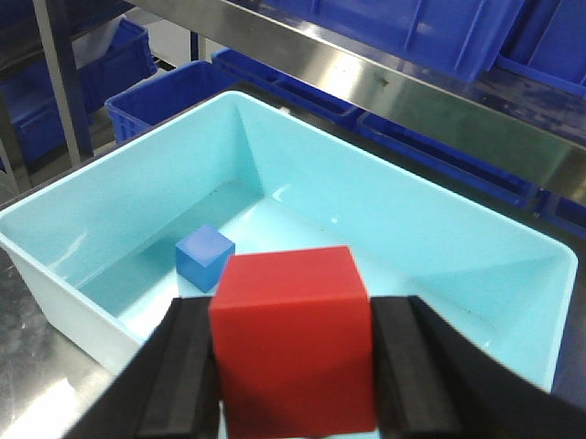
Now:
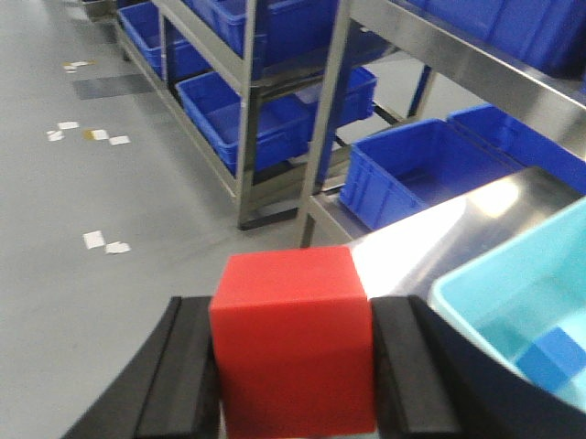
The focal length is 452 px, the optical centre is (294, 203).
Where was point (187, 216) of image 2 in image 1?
out of view
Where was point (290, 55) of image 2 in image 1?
[20, 19]
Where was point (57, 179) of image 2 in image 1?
out of view
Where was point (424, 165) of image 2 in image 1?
hidden
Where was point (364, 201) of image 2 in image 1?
hidden
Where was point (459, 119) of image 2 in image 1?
[224, 58]
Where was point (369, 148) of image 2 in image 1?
[130, 103]
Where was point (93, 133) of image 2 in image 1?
out of view
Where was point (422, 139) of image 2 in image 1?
[191, 84]
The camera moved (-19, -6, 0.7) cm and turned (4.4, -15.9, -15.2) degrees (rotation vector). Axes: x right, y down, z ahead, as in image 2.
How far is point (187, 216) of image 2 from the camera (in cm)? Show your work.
Match in image 1: out of view, so can't triangulate
Depth by eye ≈ 147.6 cm
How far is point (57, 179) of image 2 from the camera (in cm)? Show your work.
Match in image 1: out of view, so can't triangulate
Depth by eye ≈ 149.9 cm
